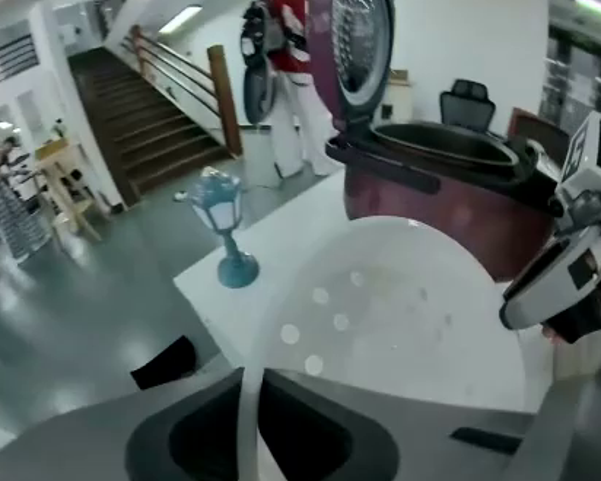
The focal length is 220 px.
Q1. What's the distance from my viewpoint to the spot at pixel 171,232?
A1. About 4.4 feet

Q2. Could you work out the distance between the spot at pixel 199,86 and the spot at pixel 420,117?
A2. About 8.3 feet

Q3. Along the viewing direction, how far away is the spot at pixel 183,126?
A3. About 8.0 feet

